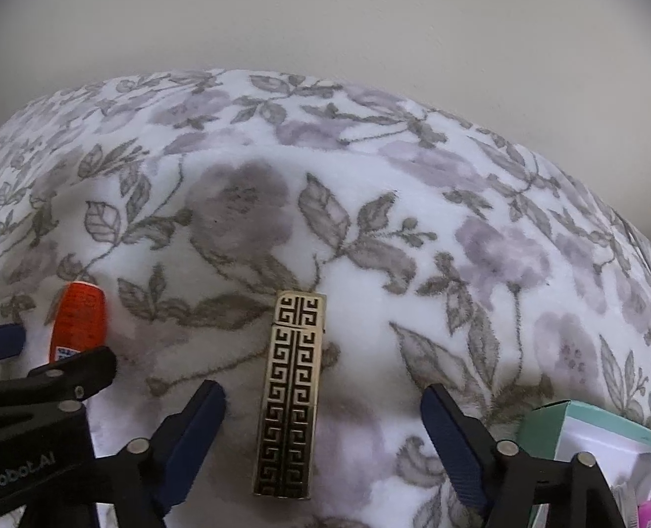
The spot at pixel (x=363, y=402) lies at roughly 4.4 inches from the camera.
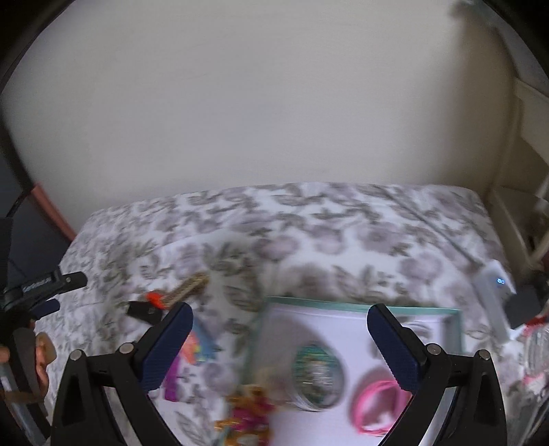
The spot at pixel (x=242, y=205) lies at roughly 15.7 inches from the camera.
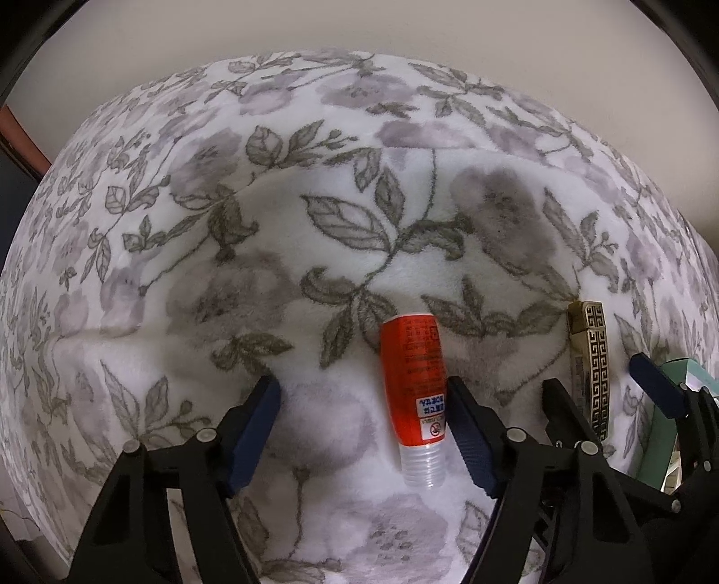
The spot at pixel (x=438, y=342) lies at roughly 4.4 inches from the camera.
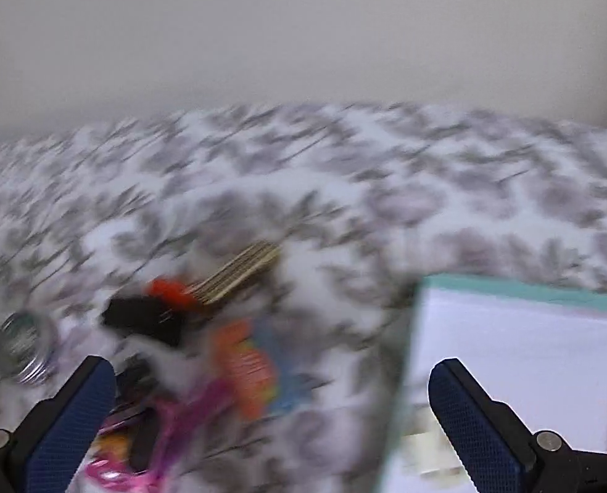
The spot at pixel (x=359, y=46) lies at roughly 15.1 inches from the camera.
